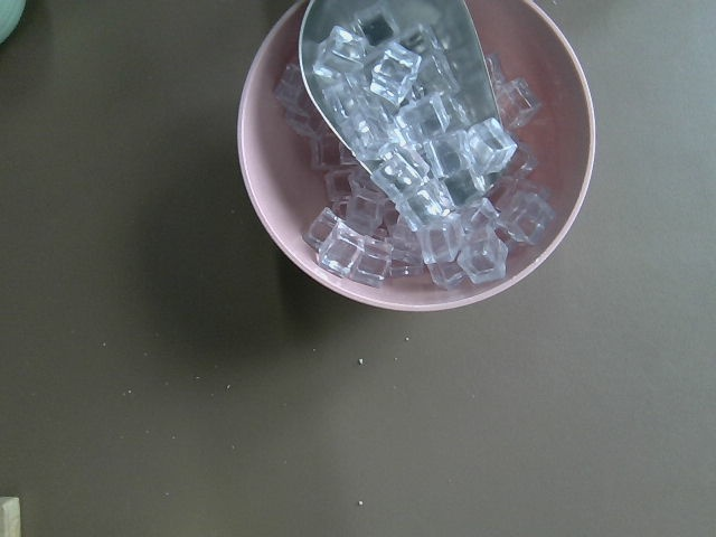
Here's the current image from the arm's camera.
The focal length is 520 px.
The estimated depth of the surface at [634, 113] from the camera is three hundred eighty-four millimetres.
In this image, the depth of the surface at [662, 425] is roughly three hundred sixty-nine millimetres.
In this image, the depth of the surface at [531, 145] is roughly three hundred forty-one millimetres.
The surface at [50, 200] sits three hundred ninety-one millimetres from the camera.
